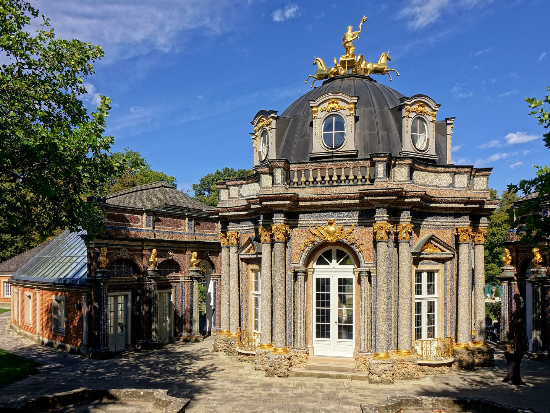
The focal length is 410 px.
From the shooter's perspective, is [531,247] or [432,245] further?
[531,247]

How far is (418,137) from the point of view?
17.3 meters

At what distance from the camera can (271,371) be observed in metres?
14.9

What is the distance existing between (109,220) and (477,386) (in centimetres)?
1646

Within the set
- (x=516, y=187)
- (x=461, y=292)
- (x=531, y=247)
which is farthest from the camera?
(x=531, y=247)

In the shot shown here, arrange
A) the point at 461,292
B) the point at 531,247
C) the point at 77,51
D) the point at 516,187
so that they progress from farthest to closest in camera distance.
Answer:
the point at 531,247 > the point at 461,292 > the point at 77,51 > the point at 516,187

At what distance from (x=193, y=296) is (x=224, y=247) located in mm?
5321

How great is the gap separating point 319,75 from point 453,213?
9685 millimetres

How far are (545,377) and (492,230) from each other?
2375cm

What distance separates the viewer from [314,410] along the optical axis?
1161 centimetres

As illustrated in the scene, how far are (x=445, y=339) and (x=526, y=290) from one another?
313 inches

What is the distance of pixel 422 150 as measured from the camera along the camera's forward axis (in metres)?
17.4

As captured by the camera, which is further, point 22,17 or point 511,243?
point 511,243

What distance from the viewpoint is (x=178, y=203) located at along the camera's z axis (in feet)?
82.4

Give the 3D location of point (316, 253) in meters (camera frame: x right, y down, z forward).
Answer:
(1.59, 1.83, 16.06)

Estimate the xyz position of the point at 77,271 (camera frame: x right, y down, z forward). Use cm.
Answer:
(-979, 323, 2059)

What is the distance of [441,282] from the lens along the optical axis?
637 inches

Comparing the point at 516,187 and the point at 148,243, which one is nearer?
the point at 516,187

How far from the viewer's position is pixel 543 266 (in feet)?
63.1

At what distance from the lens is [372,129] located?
57.0ft

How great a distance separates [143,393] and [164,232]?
35.0 feet

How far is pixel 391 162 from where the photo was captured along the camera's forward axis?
15.1m

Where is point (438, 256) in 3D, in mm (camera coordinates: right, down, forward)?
(6293, 1915, 15959)
